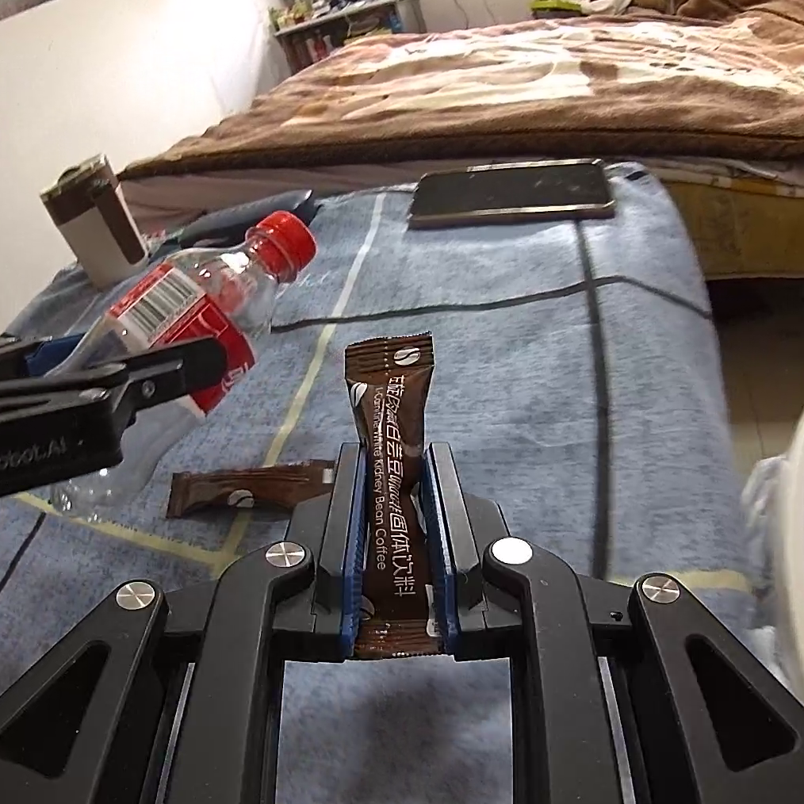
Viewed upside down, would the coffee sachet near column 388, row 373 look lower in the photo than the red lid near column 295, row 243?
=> No
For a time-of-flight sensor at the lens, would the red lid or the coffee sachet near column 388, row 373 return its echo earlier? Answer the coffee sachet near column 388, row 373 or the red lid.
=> The coffee sachet
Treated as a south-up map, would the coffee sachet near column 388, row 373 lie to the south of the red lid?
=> No
